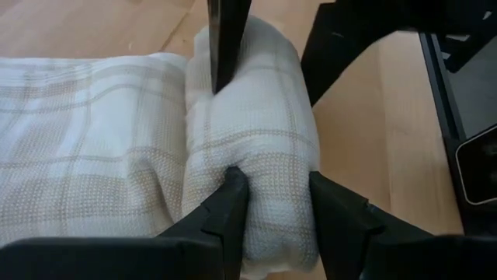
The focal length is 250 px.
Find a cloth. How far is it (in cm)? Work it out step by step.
Location: (251, 124)
Endpoints: (187, 147), (317, 148)
Size in pixels = sqrt((317 - 187)^2 + (148 - 147)^2) = 130 px
Real size: about 6.3 cm
Depth = focal length * real size / size in pixels = 250 * 6.3 / 130 = 12.1 cm
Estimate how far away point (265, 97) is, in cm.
12.2
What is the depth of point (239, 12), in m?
0.114
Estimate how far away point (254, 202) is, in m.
0.094
